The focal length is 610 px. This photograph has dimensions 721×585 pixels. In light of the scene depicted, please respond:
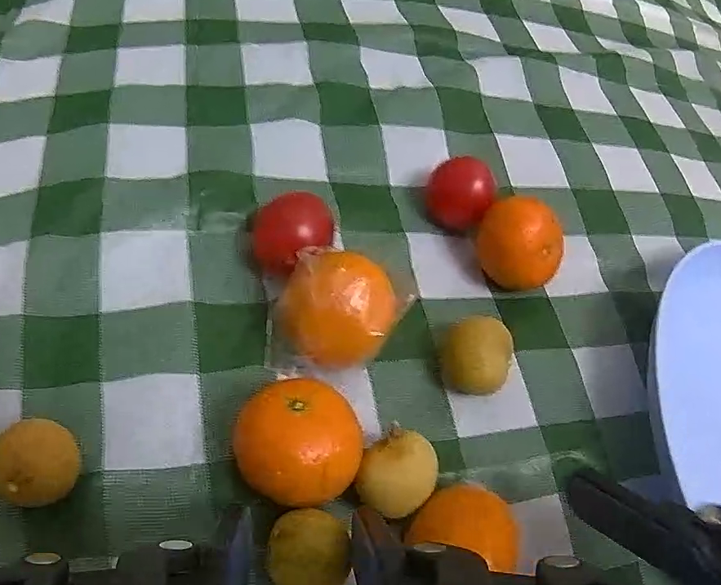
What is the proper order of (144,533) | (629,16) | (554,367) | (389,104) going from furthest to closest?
(629,16) → (389,104) → (554,367) → (144,533)

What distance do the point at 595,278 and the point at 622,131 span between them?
116 millimetres

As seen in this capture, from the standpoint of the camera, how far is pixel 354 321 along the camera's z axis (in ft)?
0.622

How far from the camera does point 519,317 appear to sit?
24.8cm

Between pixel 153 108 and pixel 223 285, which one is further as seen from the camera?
pixel 153 108

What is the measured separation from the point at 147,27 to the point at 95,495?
236mm

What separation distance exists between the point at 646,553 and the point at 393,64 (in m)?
0.257

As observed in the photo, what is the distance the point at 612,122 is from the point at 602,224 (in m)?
0.085

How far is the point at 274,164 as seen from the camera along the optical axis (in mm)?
252

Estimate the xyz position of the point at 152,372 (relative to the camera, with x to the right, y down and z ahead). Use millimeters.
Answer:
(-69, 26, 192)

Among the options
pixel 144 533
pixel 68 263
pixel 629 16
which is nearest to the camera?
pixel 144 533

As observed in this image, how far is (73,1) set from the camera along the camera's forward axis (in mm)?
285

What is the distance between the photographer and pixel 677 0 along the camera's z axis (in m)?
0.460

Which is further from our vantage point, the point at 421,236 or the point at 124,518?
the point at 421,236

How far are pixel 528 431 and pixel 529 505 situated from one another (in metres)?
0.029

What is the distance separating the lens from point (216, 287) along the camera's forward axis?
21.6 centimetres

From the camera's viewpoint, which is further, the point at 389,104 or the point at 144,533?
the point at 389,104

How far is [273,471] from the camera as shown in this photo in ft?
0.530

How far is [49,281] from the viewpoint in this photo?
0.198 m

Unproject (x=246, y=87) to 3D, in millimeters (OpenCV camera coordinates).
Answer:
(-52, -98, 272)

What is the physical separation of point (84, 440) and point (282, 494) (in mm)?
67

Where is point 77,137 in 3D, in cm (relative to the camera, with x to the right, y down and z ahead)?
(-11.9, -7.0, 23.4)

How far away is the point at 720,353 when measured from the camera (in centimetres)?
25.6
